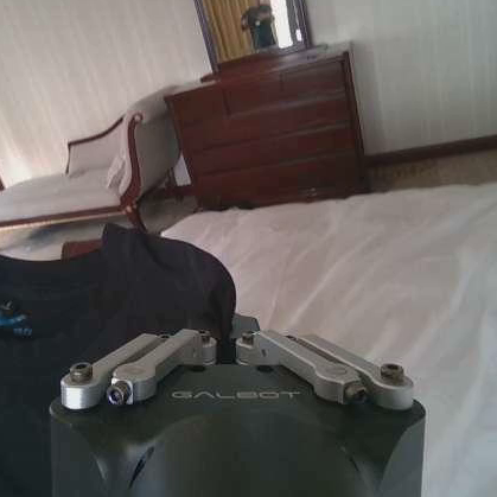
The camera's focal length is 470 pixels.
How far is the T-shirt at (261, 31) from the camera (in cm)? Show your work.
Physical span: about 25.1 cm
Edges: (255, 7), (265, 46)
Apparent span = sqrt((265 - 255)^2 + (46 - 7)^2) = 40 px
Distance = focal length * physical span / apparent span = 470 * 25.1 / 40 = 294.9 cm
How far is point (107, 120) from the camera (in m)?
3.719
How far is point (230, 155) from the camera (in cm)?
302.2
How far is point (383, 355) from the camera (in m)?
0.794
